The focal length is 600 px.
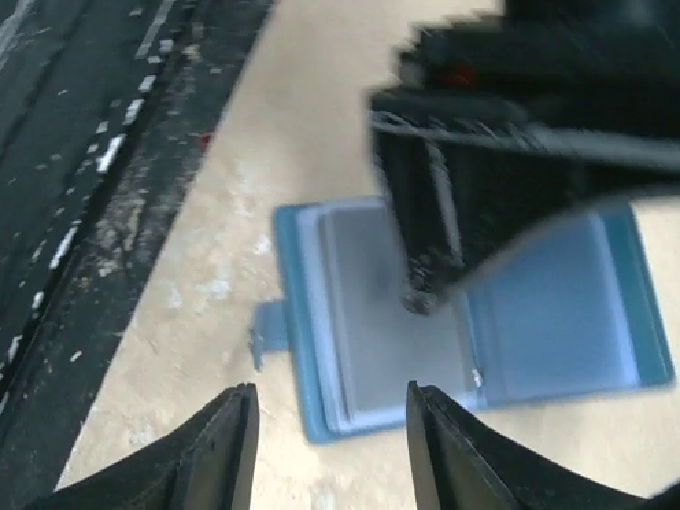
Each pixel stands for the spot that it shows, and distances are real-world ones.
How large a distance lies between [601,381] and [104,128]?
9.29 inches

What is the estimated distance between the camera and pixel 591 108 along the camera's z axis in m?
0.145

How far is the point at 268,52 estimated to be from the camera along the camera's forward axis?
0.942 feet

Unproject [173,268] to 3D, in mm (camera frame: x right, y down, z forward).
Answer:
(-73, 6, 259)

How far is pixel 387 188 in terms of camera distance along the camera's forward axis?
0.634 ft

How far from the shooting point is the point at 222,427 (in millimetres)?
106

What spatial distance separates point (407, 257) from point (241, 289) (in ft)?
0.279

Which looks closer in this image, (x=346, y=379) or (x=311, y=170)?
(x=346, y=379)

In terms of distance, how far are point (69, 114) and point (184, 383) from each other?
0.128 meters

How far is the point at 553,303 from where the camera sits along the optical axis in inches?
9.85

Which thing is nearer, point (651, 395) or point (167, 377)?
point (167, 377)

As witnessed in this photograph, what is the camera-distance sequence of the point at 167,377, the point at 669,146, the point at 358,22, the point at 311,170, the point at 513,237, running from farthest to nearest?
the point at 358,22, the point at 311,170, the point at 167,377, the point at 513,237, the point at 669,146

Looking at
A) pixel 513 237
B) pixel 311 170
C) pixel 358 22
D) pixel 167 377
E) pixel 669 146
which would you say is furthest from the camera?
pixel 358 22

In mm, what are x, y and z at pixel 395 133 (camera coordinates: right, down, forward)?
(16, -36, 179)

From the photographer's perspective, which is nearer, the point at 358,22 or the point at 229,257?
the point at 229,257

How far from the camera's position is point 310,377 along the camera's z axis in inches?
9.93

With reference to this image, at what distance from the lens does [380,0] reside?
0.995 feet

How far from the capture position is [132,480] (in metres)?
0.081

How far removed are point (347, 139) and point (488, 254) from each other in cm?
11.9

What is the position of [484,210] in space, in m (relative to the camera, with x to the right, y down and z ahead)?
(0.044, -0.013, 0.181)

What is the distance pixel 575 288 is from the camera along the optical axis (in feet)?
0.809

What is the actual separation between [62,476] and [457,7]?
0.287 meters

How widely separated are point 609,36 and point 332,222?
14.6 centimetres
